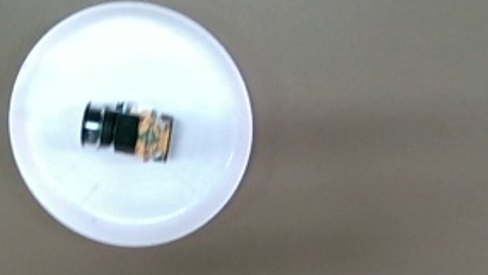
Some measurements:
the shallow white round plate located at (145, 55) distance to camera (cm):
50
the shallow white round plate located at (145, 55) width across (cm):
18
